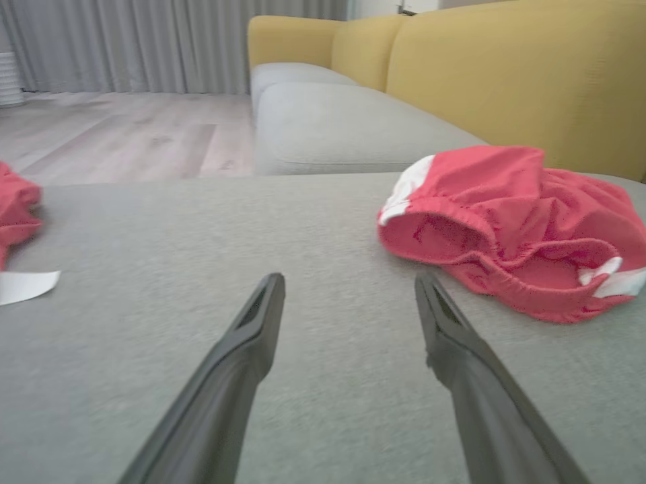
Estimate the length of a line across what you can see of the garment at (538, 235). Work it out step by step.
True size ≈ 19.8 cm
Opposite edges: (403, 173), (643, 284)
Size in pixels = √((643 − 403)² + (284 − 173)²) = 264 px
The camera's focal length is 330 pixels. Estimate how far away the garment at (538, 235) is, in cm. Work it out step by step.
Distance from the camera = focal length × true size ÷ size in pixels = 330 × 19.8 ÷ 264 = 24.8 cm
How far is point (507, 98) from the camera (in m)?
0.819
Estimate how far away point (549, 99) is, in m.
0.703
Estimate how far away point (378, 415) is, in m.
0.159
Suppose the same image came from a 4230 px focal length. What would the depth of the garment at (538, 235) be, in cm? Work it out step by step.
Distance from the camera = focal length × true size ÷ size in pixels = 4230 × 19.8 ÷ 264 = 317.2 cm
